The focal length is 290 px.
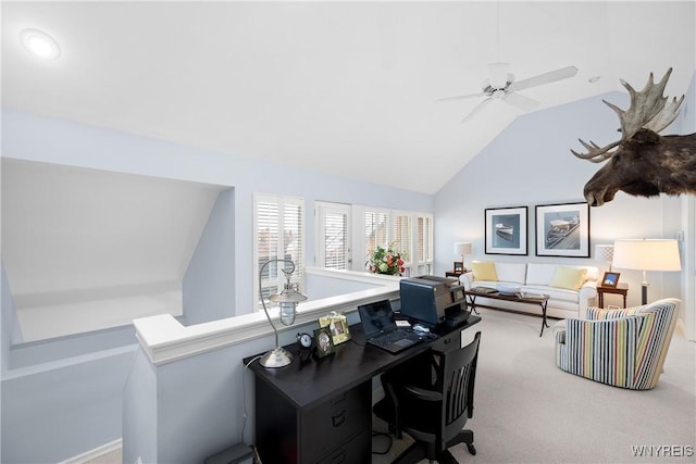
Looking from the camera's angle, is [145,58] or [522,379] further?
[522,379]

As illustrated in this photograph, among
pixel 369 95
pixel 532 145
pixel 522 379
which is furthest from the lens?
pixel 532 145

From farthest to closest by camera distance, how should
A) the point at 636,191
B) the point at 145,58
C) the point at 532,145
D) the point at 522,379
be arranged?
the point at 532,145 → the point at 522,379 → the point at 145,58 → the point at 636,191

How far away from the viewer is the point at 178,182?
332 cm

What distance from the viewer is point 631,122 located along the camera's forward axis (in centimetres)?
140

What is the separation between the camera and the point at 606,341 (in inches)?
105

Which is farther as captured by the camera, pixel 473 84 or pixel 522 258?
pixel 522 258

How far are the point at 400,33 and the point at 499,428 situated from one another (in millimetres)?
3548

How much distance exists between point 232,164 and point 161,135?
81cm

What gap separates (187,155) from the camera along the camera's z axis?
3.29 meters

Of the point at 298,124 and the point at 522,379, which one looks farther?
the point at 298,124

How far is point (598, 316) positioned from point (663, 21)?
2.96 metres

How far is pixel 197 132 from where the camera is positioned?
3156 mm

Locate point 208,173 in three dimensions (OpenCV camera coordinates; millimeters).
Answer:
(-1649, -693, 3451)

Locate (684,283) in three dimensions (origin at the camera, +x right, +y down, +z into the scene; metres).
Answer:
(4.63, 0.70, 4.02)

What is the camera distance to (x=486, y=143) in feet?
20.5

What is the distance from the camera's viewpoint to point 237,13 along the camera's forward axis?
2.29 m

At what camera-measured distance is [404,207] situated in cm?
632

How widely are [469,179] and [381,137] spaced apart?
308 cm

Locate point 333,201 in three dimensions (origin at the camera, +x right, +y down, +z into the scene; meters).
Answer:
(-0.24, -0.50, 4.82)

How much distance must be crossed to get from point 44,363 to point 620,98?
29.2 feet

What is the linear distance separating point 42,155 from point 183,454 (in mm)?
2728

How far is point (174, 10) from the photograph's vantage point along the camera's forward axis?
212cm
